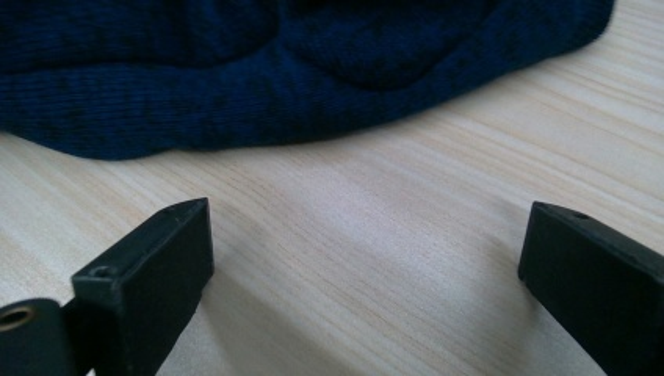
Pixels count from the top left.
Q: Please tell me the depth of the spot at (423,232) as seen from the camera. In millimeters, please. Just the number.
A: 106
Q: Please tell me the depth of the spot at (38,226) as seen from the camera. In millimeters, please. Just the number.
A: 107
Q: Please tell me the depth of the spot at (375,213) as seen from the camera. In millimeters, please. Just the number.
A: 109
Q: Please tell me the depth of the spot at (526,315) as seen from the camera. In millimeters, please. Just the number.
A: 95
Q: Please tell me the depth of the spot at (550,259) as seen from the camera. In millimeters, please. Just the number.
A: 75
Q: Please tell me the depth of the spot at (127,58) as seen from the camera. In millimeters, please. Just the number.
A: 116
